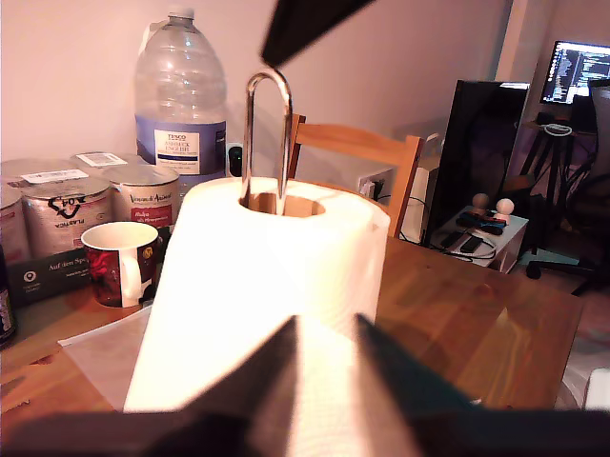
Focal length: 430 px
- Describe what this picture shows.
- A roll of white paper towel on a metal holder stands on a wooden table with cans, a mug and a large plastic bottle behind it, and a chair and computer screens are further back in the room.
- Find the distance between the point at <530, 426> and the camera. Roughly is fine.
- 2 in
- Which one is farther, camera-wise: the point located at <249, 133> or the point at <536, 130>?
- The point at <536, 130>
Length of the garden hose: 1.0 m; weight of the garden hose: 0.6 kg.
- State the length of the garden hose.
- The garden hose is 1.0 m long.
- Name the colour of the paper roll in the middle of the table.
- The paper roll is white.
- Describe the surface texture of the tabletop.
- The tabletop has a wood grain with some darker knots.
